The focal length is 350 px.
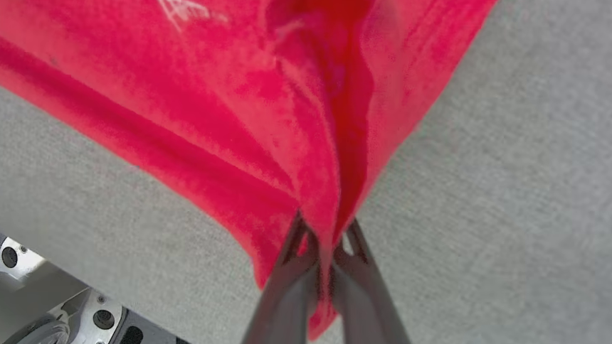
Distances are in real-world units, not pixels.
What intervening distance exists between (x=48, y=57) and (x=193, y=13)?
67mm

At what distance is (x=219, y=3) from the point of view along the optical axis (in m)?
0.126

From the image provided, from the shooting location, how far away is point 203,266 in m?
0.164

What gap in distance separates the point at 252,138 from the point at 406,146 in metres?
0.061

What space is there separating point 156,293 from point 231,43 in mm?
125

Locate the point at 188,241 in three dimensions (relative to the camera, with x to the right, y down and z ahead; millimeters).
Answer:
(-55, 32, 162)

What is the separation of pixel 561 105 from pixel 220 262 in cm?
15.7

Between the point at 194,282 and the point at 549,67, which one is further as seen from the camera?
the point at 194,282

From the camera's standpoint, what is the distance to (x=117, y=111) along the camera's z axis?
14.7 cm

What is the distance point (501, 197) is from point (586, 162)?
0.034 m

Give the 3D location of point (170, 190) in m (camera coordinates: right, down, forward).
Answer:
(-0.061, 0.008, 0.158)

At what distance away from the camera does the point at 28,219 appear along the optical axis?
175 millimetres

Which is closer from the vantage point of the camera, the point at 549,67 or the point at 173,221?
the point at 549,67

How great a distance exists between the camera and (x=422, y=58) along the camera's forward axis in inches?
4.81

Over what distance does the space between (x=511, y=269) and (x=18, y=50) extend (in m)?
0.228

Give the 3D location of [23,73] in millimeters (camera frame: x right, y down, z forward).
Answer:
(-119, -41, 149)

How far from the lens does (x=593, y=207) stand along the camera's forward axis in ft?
0.430

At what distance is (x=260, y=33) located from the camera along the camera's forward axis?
0.126 m

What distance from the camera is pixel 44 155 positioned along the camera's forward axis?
0.544 feet

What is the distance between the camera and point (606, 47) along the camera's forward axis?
12.3 cm
